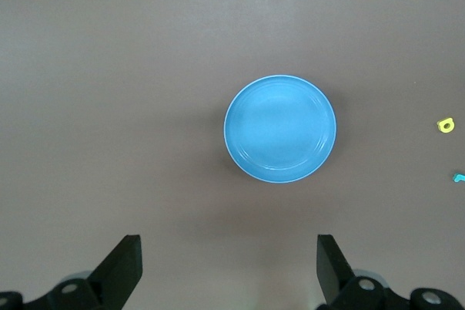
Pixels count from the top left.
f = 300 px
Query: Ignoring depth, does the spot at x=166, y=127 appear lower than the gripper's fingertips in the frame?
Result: No.
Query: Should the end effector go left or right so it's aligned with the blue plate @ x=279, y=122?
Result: right
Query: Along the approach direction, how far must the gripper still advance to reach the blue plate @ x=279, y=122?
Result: About 15.1 inches, forward only.
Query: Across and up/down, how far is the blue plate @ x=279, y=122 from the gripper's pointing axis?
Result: You'd move 2.6 inches to the right and 1.5 inches up.
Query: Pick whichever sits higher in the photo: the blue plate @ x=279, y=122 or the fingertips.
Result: In the photo, the blue plate @ x=279, y=122 appears higher than the fingertips.
